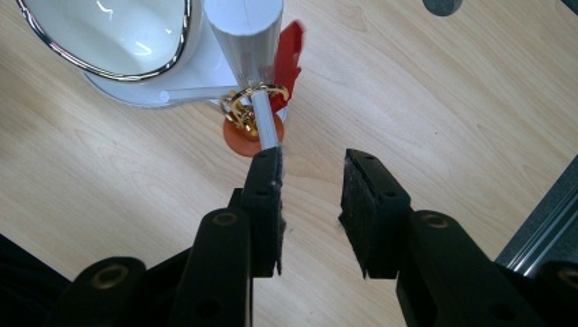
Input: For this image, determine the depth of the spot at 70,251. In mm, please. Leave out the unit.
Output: 330
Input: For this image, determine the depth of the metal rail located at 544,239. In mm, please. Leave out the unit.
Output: 1228
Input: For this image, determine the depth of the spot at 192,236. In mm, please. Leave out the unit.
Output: 336
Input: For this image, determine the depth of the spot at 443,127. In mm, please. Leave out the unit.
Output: 347
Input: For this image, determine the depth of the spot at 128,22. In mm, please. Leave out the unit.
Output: 305
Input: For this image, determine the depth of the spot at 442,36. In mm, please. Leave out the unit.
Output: 336
